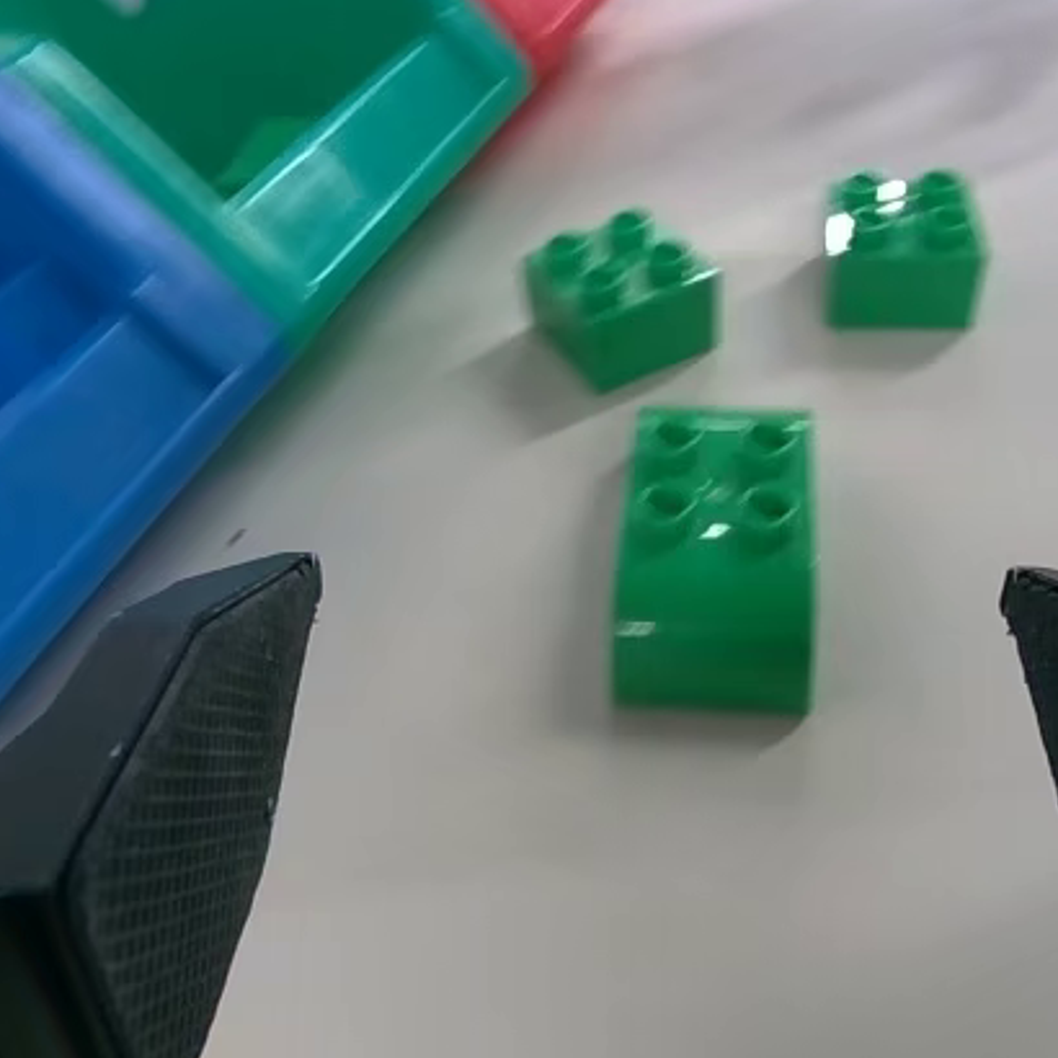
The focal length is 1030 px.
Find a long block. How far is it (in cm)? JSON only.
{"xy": [716, 558], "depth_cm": 15.5}
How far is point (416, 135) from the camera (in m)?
0.229
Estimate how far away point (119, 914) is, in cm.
6.0
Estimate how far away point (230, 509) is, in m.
0.209
